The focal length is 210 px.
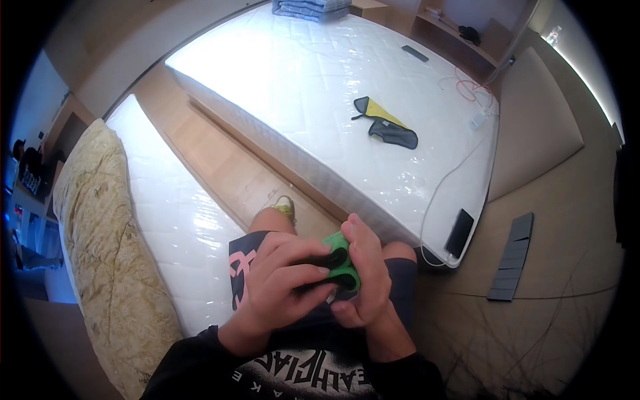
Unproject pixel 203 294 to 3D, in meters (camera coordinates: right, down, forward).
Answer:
(-0.347, 0.295, 0.492)

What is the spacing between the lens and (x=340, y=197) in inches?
29.91

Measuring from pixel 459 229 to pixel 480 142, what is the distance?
48.2 cm

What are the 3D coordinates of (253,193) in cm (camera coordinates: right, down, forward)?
(-38.7, -1.7, 115.4)

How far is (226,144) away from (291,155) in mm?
761

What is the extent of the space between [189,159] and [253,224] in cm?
105.7

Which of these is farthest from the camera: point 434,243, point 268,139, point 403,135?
point 268,139

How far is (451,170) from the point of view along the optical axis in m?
0.67

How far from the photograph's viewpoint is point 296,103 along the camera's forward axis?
731 millimetres

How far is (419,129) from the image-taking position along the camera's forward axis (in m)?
0.70

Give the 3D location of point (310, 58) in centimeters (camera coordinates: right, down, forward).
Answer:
(-4.7, -68.9, 85.9)

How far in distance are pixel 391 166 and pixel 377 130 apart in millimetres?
138

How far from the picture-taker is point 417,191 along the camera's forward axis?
629 millimetres

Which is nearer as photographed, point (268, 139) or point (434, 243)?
point (434, 243)

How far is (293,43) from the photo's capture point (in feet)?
3.00

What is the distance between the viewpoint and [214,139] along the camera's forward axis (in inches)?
50.57

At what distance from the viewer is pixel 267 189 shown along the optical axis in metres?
1.16

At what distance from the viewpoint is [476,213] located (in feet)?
2.04

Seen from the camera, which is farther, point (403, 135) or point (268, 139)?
point (268, 139)

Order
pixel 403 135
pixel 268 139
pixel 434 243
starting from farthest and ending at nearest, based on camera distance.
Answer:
1. pixel 268 139
2. pixel 403 135
3. pixel 434 243

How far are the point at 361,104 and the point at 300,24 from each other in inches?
36.54

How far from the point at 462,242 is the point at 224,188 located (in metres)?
1.25
